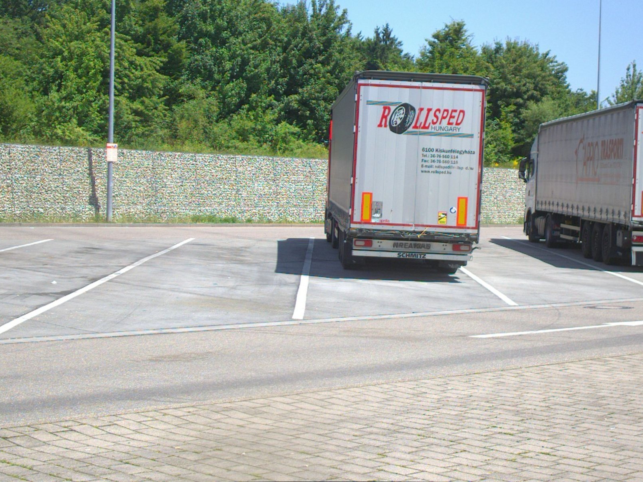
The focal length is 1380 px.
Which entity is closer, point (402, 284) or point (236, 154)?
point (402, 284)

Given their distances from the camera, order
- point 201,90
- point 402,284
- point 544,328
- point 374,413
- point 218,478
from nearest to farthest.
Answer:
point 218,478 < point 374,413 < point 544,328 < point 402,284 < point 201,90

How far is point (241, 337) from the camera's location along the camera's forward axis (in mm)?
16245

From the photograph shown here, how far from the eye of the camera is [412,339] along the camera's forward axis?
52.9ft

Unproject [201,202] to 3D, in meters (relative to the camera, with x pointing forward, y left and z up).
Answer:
(51.44, 4.47, 1.43)

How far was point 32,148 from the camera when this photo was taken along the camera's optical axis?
46544 mm

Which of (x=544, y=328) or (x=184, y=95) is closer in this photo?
(x=544, y=328)

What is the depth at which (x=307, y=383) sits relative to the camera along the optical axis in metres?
11.6

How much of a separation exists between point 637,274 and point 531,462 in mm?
23974

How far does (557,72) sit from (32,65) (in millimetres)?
30334

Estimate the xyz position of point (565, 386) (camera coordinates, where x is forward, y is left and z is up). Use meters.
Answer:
(10.97, -1.95, -1.15)

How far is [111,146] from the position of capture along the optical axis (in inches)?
1987

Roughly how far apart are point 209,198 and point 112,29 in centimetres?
840

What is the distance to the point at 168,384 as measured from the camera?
37.6ft

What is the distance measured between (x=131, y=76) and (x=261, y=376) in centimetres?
4217

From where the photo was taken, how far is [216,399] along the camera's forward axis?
10725 millimetres

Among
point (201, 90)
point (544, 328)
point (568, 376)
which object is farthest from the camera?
point (201, 90)

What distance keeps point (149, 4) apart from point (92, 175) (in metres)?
11.1

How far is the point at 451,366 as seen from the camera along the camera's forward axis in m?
13.2

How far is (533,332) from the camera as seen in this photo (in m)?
17.2

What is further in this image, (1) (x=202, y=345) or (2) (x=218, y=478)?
(1) (x=202, y=345)

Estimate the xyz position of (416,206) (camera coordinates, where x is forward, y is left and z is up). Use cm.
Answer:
(2687, -186, 67)

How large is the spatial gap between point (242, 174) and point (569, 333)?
120ft
